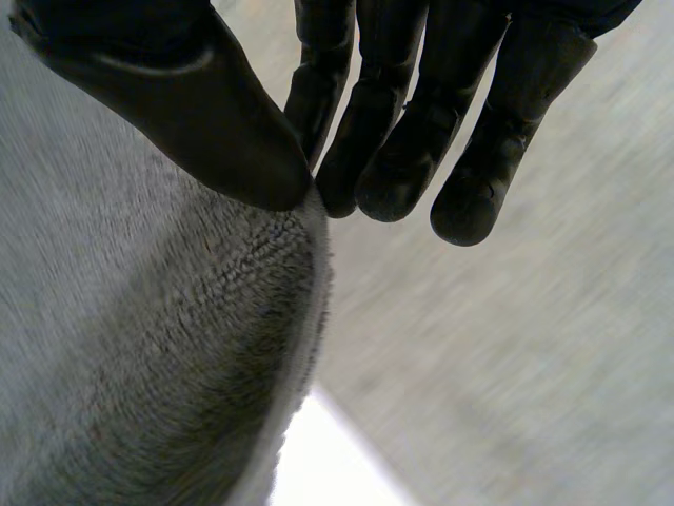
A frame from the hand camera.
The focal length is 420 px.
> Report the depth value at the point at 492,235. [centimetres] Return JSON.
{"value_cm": 55.3}
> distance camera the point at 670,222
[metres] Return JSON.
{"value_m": 0.474}
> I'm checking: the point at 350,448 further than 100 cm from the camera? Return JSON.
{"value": false}
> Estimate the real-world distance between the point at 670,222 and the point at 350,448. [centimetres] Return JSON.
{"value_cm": 50.2}
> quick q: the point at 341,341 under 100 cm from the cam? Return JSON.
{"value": true}
